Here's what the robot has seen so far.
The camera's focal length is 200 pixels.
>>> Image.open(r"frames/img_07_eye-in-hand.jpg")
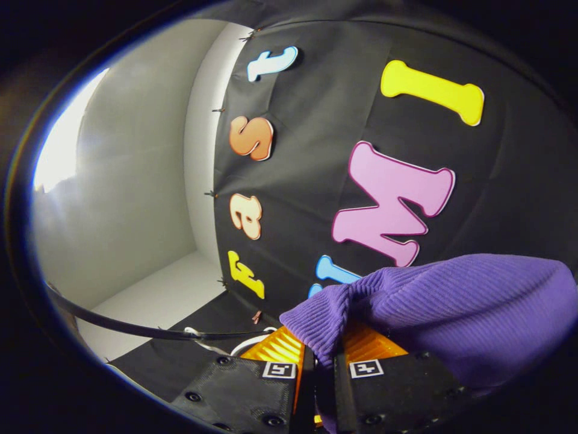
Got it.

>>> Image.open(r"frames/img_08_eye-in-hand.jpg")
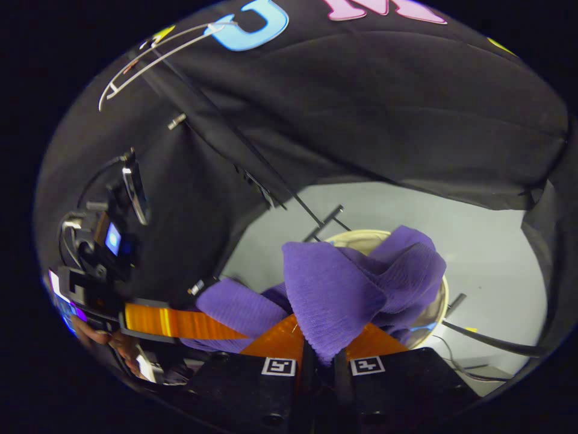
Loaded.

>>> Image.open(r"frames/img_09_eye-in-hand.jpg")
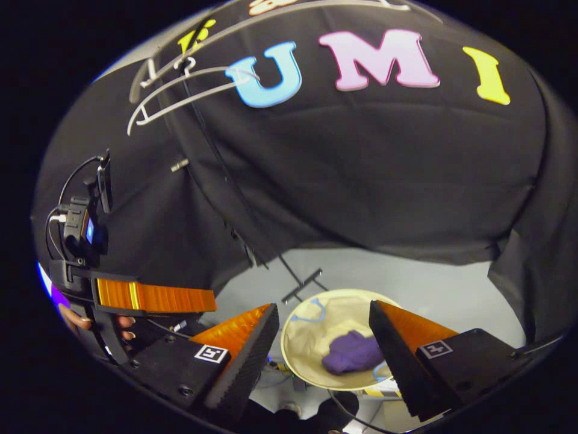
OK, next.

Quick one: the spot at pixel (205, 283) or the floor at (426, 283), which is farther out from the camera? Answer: I think the spot at pixel (205, 283).
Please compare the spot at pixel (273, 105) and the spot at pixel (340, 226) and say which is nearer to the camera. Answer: The spot at pixel (273, 105) is in front.
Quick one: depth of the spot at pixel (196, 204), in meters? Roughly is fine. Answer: Close to 1.14 meters.
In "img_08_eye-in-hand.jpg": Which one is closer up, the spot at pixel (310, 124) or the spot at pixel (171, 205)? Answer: The spot at pixel (310, 124) is the nearer one.
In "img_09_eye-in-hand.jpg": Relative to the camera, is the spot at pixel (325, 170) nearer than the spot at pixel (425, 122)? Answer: no
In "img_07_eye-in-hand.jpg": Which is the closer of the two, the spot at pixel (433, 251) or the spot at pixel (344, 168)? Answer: It looks like the spot at pixel (433, 251) is nearer.
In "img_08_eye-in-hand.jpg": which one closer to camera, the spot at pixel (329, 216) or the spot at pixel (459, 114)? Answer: It looks like the spot at pixel (459, 114) is nearer.
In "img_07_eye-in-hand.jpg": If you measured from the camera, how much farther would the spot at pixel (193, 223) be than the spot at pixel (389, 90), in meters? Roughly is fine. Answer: About 1.94 meters.
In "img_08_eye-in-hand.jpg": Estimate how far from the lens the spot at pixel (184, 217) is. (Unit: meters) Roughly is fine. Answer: Its depth is about 1.14 meters.
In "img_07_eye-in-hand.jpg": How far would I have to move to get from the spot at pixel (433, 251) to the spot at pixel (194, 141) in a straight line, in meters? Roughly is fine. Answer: Just about 2.11 meters.
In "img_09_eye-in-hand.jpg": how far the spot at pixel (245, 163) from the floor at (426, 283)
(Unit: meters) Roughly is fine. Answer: About 1.17 meters, straight-line.
